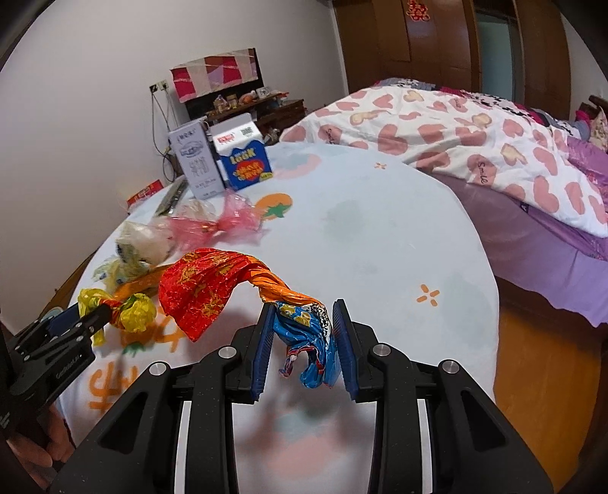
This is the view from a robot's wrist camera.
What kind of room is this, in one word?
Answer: Bedroom
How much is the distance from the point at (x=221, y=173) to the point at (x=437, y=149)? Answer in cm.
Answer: 62.3 cm
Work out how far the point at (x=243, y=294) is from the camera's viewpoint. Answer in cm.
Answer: 20.6 cm
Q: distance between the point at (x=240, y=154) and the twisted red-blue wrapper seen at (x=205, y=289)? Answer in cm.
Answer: 25.7 cm
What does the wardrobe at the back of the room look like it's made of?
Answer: It looks like it's made of brown wood.
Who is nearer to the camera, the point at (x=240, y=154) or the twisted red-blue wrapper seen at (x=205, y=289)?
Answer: the twisted red-blue wrapper seen at (x=205, y=289)
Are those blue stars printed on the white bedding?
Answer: No, the bedding is printed with pink hearts.
